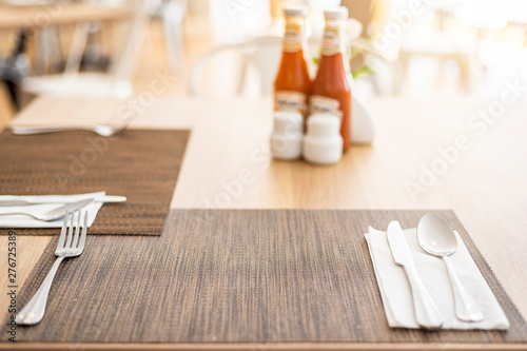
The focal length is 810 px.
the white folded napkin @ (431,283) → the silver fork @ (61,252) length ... 38.1cm
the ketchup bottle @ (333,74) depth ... 106.0cm
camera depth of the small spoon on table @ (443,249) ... 84.7cm
